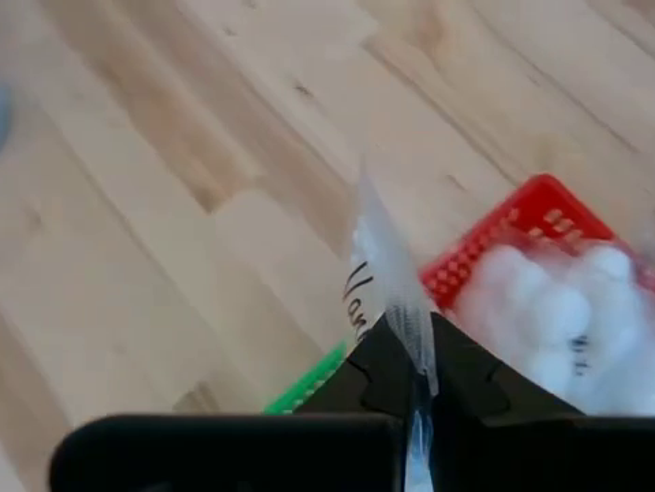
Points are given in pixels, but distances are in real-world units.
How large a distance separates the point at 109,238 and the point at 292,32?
7.50 inches

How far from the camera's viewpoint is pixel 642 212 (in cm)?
25.0

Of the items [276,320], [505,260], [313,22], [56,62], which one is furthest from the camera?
[56,62]

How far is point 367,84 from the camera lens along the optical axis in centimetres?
30.2

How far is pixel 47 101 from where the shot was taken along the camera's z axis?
0.341 m

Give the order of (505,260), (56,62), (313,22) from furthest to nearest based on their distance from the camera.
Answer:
(56,62) → (313,22) → (505,260)

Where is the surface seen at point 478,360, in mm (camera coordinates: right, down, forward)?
(26, 19, 73)

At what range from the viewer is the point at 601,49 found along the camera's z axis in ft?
0.923

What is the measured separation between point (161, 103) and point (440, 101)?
7.67 inches

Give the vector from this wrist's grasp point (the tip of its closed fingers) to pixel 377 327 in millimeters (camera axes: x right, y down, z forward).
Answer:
(-10, -2, -17)

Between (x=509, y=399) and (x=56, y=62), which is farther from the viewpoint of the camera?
(x=56, y=62)

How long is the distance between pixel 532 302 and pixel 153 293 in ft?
0.731

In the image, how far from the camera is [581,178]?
0.858ft

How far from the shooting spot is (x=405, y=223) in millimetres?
273

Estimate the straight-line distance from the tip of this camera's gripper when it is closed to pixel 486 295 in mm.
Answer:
106

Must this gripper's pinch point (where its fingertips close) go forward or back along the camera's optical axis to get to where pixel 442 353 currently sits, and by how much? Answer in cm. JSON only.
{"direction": "back", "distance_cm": 3.0}

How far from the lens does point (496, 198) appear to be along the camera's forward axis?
0.267 m

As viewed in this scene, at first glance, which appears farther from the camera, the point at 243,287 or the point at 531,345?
the point at 243,287

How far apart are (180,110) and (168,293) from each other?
12.9 centimetres

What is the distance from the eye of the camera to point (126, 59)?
0.340 metres

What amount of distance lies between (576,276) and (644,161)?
0.132 m

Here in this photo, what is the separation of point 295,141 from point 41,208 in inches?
7.02

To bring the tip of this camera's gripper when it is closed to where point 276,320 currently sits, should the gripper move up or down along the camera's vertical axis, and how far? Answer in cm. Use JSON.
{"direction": "down", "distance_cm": 2.6}

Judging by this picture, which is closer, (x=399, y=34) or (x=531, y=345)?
(x=531, y=345)

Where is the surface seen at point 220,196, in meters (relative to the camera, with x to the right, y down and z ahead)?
(-0.069, -0.033, 0.298)

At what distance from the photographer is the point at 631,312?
0.169 metres

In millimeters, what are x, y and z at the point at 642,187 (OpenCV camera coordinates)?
(193, -36, 254)
